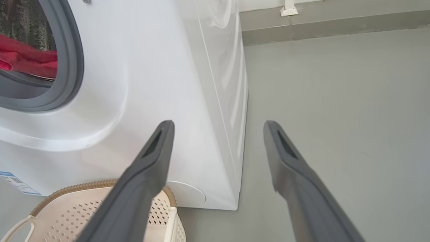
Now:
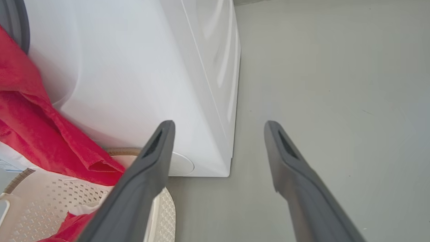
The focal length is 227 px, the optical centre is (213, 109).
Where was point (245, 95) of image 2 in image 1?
[253, 131]
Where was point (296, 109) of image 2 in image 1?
[300, 147]
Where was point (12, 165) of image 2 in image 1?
[32, 188]
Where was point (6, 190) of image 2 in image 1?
[32, 213]
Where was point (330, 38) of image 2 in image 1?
[331, 81]
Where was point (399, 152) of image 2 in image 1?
[396, 193]
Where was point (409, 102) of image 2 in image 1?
[405, 145]
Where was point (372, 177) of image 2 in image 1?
[371, 216]
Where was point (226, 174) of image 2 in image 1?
[234, 207]
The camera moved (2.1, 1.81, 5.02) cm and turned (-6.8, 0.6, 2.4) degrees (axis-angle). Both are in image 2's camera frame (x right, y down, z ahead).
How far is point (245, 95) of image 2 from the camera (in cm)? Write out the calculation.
Same point in image 1: (253, 131)
Lens distortion: small
Without the rotation = (253, 131) rotated by (6.8, -0.6, -2.4) degrees = (251, 102)
Parallax in y = 102 - 95 = 7 px, too small to triangulate
Estimated depth ≈ 59.8 cm
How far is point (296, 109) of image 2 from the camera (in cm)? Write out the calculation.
Same point in image 1: (300, 147)
Lens distortion: small
Without the rotation = (300, 147) rotated by (6.8, -0.6, -2.4) degrees = (297, 116)
Parallax in y = 116 - 109 = 7 px, too small to triangulate
Estimated depth ≈ 52.7 cm
